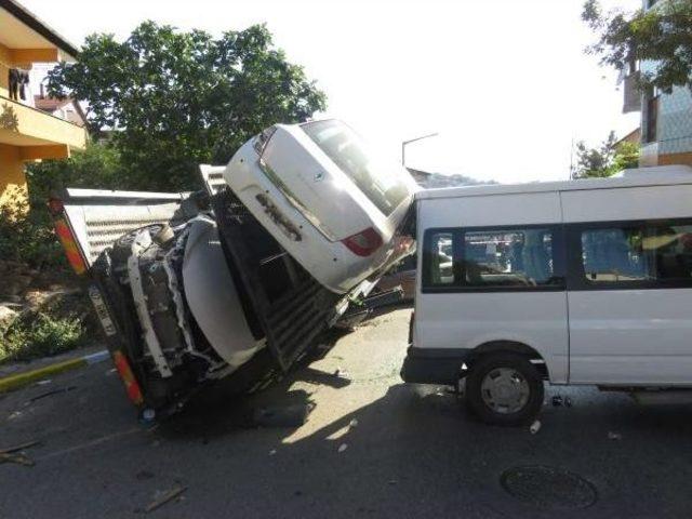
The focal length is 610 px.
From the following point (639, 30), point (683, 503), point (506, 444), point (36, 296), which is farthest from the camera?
point (36, 296)

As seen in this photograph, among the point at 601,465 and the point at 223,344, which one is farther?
the point at 223,344

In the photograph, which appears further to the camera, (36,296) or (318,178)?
(36,296)

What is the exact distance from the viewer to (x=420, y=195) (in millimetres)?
5508

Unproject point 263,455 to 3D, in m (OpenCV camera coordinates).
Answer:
(-0.69, 1.63, 5.09)

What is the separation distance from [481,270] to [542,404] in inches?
52.9

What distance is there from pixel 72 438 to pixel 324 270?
2938 millimetres

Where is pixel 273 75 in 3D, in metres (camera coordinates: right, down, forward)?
(-1.65, -4.16, 13.77)

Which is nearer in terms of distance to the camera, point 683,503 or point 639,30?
point 683,503

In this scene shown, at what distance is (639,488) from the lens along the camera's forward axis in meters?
4.22

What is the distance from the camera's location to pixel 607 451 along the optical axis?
16.0 ft

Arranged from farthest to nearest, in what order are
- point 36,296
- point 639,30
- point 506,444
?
point 36,296, point 639,30, point 506,444

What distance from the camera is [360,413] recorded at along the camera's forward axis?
6016 millimetres

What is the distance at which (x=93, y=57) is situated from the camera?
13.5 meters

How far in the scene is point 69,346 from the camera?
9.20m

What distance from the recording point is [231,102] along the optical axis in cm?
1368

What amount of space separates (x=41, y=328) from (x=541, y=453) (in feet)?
24.9

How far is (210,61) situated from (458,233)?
1047cm

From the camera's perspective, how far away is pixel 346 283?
5.54 meters

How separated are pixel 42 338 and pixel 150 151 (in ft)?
20.1

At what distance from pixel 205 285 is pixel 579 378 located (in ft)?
11.2

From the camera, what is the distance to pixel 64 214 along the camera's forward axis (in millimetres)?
5312

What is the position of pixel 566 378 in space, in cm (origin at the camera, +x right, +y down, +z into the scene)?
(190, 103, 528)
